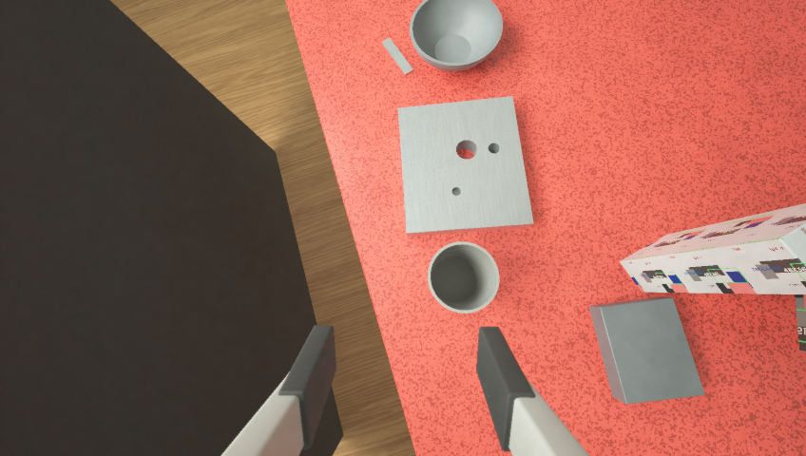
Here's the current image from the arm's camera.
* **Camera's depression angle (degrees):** 77
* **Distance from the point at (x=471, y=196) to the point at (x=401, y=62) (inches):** 9.0
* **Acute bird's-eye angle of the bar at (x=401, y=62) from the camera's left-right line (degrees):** 59
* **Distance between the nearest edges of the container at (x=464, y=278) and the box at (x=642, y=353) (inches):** 4.9
